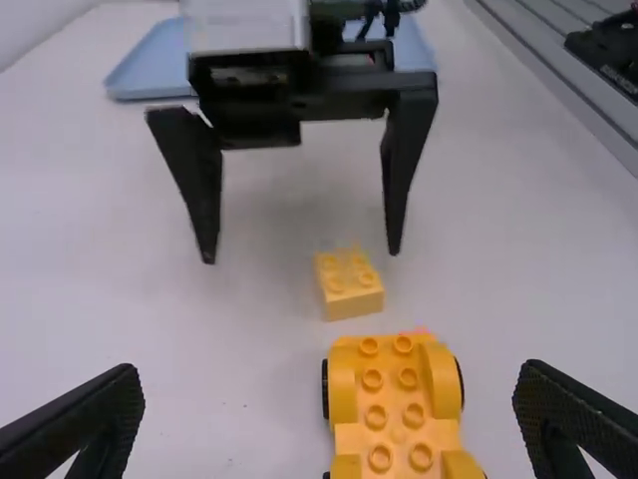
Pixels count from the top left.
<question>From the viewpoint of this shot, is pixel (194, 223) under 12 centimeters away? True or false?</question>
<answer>False.</answer>
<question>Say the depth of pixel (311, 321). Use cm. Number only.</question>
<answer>22.1</answer>
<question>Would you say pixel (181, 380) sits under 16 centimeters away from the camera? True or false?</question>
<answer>False.</answer>
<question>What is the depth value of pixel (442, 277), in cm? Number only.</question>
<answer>24.0</answer>
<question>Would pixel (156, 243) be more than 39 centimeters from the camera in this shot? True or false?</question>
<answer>False.</answer>
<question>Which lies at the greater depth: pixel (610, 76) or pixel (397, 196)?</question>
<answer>pixel (610, 76)</answer>
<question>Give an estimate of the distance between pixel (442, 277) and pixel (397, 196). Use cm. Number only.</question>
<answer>7.6</answer>
